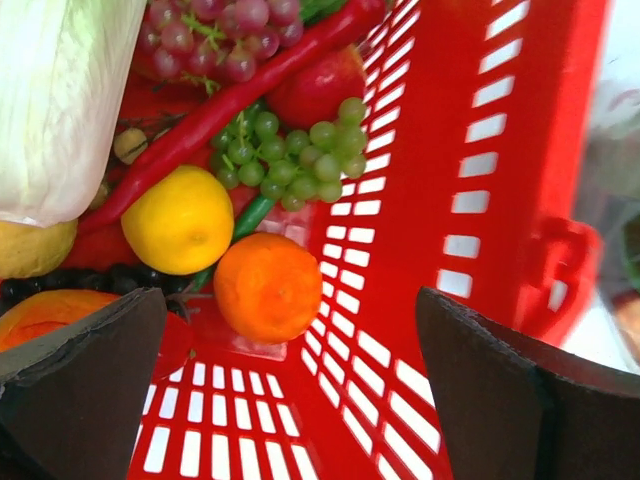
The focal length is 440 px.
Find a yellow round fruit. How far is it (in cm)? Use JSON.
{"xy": [179, 219], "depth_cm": 27.9}
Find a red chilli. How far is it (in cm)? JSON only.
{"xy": [347, 25], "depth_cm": 26.6}
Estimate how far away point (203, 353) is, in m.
0.344
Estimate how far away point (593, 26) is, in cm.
14.4
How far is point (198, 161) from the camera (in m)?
0.339
